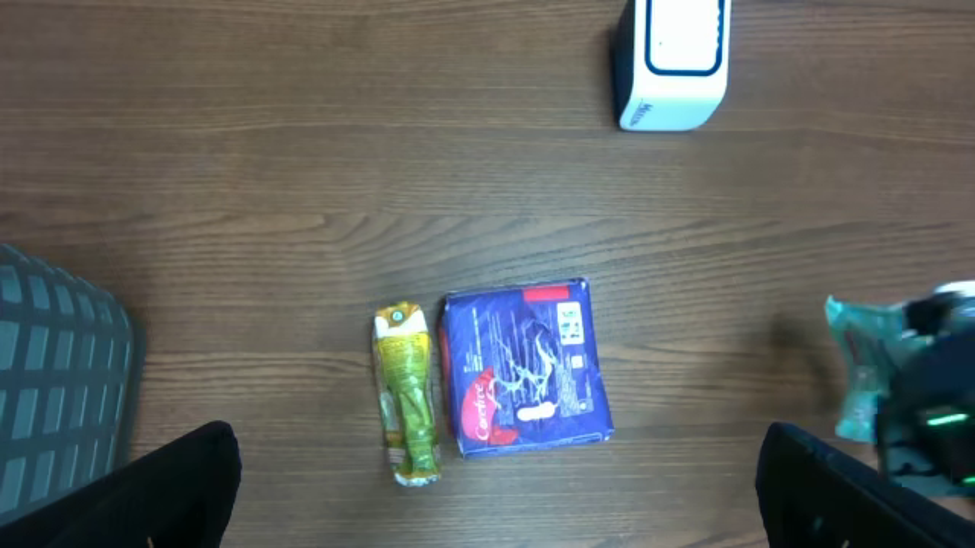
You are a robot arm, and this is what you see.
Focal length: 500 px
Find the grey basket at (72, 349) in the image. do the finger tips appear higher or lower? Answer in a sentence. The finger tips are lower in the image.
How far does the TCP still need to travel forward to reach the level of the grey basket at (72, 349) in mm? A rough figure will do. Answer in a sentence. That'd be 189 millimeters.
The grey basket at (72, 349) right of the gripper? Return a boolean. false
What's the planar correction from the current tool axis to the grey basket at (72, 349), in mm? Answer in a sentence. Move the gripper 267 millimeters to the left and 108 millimeters down.
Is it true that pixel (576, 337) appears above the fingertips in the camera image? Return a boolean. True.
